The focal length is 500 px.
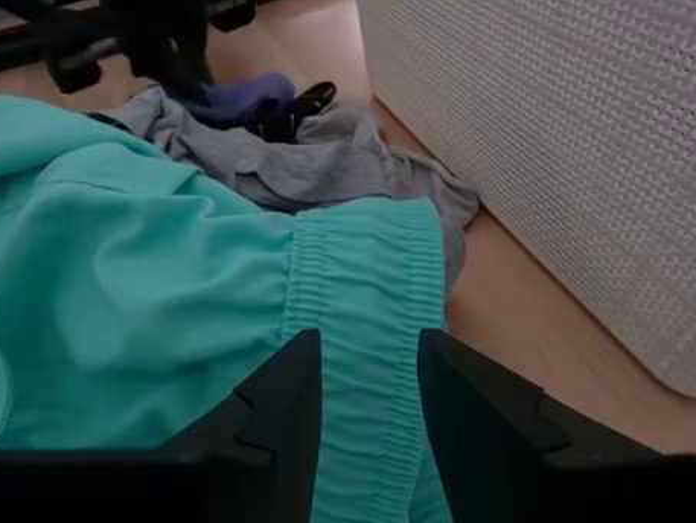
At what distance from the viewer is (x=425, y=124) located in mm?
341

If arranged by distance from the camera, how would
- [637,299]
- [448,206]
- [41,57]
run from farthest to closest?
[41,57]
[448,206]
[637,299]

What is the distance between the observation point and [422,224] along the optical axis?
16.6 cm

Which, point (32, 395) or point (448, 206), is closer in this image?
point (32, 395)

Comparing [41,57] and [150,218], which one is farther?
[41,57]

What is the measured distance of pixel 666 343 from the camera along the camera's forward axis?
0.216 meters

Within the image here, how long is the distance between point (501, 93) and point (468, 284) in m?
0.103

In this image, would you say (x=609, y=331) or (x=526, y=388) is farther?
(x=609, y=331)

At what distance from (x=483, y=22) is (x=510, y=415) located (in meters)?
0.218

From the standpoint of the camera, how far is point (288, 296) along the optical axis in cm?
14.8

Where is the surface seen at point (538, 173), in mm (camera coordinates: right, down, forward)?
(91, -43, 242)

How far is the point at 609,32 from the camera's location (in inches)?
6.86

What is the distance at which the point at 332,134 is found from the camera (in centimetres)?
33.7

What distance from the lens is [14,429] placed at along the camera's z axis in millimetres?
172

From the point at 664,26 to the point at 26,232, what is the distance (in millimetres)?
216

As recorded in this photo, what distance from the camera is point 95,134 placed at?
0.190 meters

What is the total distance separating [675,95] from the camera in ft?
0.531

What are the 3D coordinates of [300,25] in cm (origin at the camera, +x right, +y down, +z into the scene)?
(-5.8, -28.8, 59.9)

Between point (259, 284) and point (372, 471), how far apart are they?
67mm

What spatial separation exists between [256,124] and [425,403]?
0.294 metres

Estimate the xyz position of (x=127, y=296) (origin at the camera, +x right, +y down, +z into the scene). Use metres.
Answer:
(-0.070, 0.011, 0.153)

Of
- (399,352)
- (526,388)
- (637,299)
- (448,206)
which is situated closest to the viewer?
(526,388)

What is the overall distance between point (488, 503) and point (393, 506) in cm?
9.2
